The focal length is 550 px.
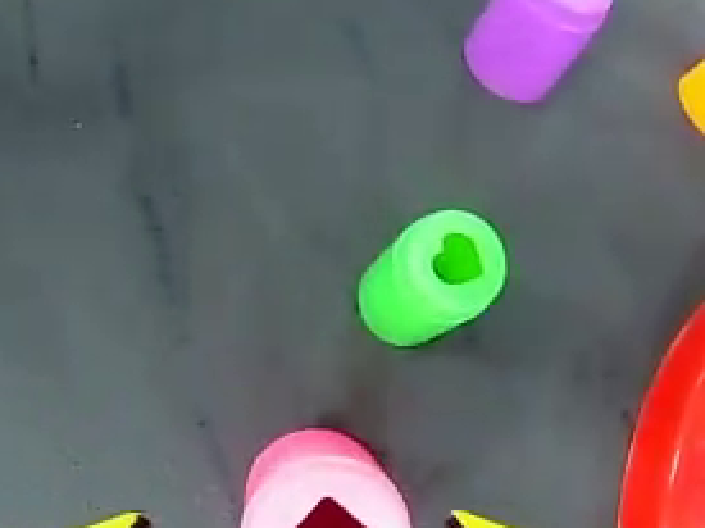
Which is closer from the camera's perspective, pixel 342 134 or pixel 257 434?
pixel 257 434

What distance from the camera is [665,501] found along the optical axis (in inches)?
5.50

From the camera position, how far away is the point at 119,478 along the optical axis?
14.4 cm

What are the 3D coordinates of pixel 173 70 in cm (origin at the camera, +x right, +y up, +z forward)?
(-6.0, 6.8, 17.2)

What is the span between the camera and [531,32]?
150 mm

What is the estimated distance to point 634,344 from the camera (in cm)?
16.6

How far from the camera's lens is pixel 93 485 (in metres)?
0.142

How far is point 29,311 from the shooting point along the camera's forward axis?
0.151 metres

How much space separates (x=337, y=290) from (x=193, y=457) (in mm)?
66

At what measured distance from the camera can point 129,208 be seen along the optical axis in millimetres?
160

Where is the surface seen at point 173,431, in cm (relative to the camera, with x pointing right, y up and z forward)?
(-5.3, -4.9, 14.8)

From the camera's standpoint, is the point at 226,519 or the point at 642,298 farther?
the point at 642,298

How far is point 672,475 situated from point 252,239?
0.152 m

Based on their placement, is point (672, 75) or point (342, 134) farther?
point (672, 75)

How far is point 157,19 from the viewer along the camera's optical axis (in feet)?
0.578

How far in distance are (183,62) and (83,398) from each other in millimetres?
116

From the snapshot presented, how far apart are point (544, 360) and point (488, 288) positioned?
0.214ft

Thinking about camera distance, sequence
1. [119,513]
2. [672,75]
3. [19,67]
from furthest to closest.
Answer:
[672,75], [19,67], [119,513]

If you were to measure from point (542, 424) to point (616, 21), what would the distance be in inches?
6.60

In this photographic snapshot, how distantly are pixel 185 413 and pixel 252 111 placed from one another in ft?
0.320

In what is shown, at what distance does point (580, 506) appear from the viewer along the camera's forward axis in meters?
0.153

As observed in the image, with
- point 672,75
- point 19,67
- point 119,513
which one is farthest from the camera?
point 672,75

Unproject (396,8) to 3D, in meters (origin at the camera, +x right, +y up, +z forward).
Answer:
(0.017, 0.095, 0.185)
